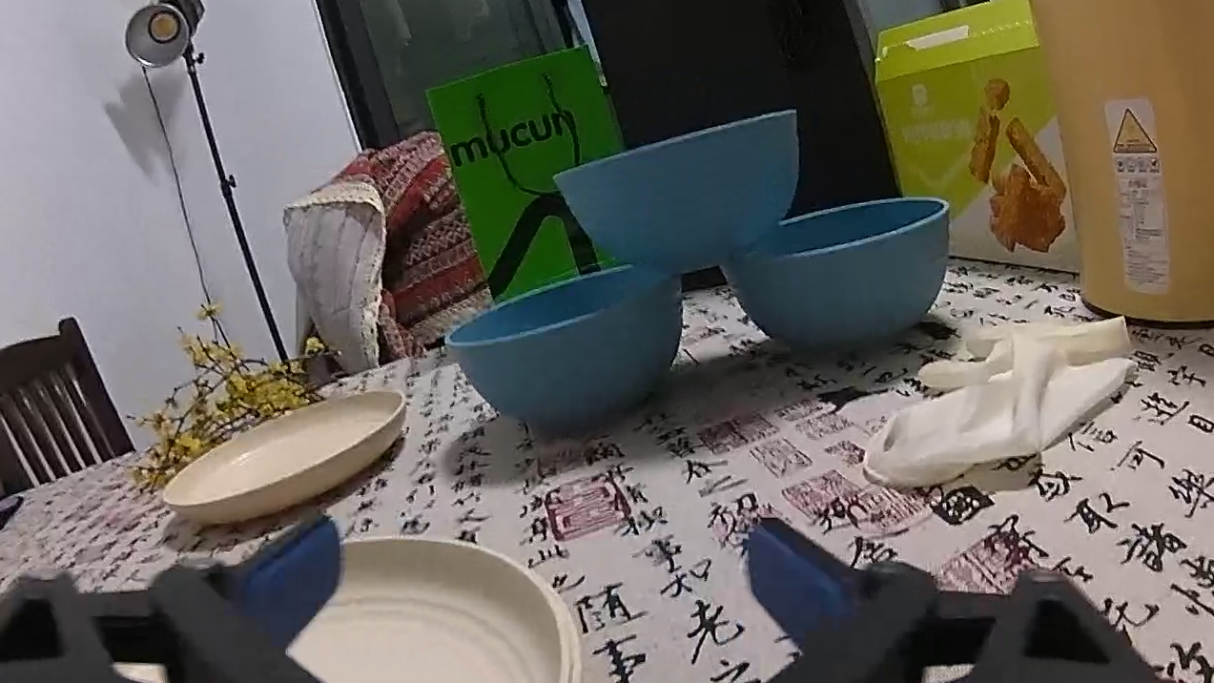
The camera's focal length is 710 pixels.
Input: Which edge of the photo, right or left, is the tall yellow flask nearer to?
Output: right
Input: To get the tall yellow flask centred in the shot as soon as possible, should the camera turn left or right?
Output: right
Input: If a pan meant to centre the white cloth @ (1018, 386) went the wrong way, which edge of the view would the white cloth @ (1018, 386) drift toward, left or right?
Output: right
